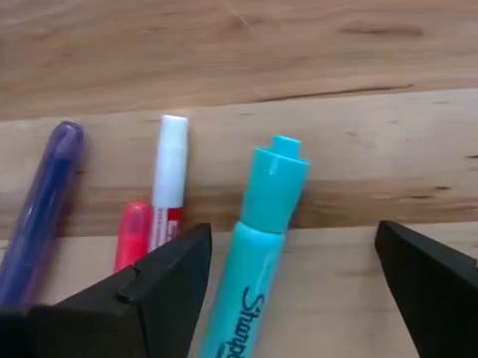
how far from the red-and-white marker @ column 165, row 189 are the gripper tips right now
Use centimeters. 4.7 cm
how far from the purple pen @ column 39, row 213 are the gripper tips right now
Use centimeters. 9.0 cm
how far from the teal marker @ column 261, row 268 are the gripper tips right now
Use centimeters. 1.8 cm
